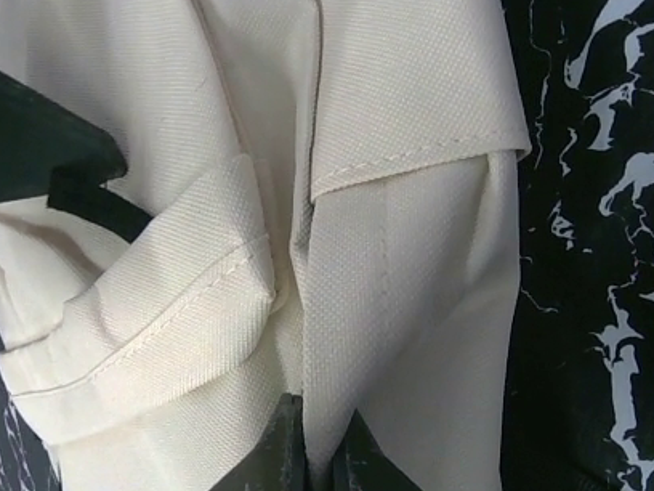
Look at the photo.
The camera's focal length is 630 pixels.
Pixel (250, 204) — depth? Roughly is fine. 0.14 m.
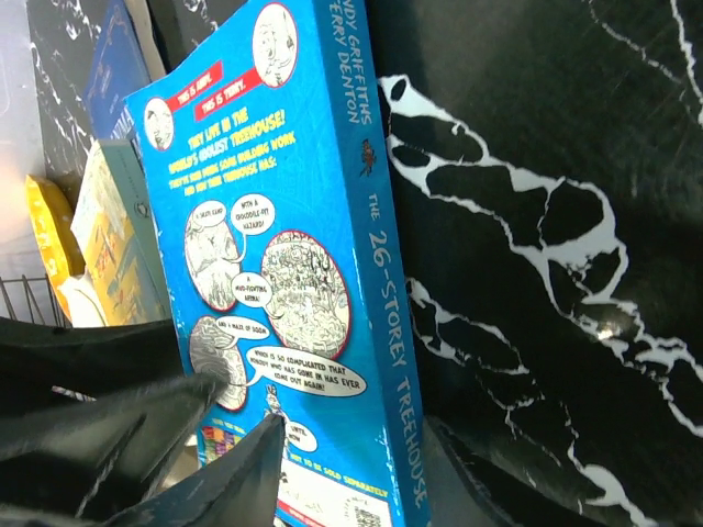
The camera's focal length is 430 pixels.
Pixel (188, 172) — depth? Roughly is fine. 0.16 m.
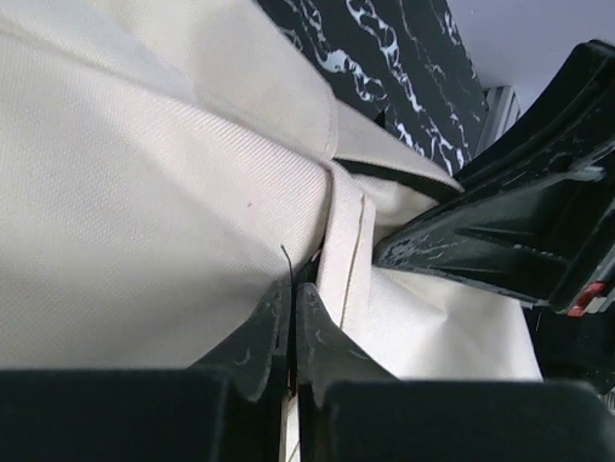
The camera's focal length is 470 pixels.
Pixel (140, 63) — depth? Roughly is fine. 0.13 m.
